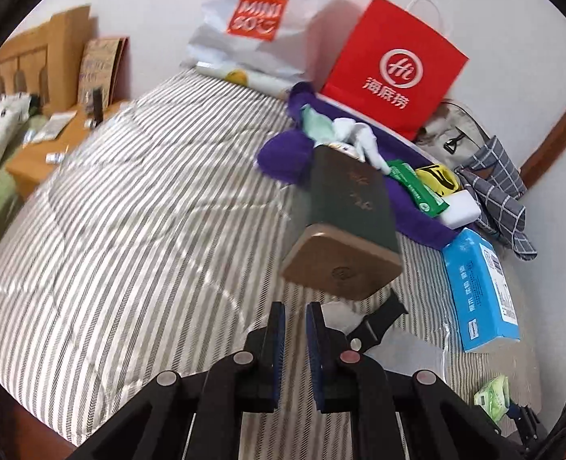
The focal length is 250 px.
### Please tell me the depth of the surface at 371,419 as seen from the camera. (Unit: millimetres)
46

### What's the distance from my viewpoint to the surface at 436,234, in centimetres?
28.6

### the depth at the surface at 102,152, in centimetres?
20.9

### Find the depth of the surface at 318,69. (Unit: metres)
0.456

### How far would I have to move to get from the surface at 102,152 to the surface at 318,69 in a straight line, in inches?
17.8

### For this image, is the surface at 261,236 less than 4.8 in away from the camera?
No

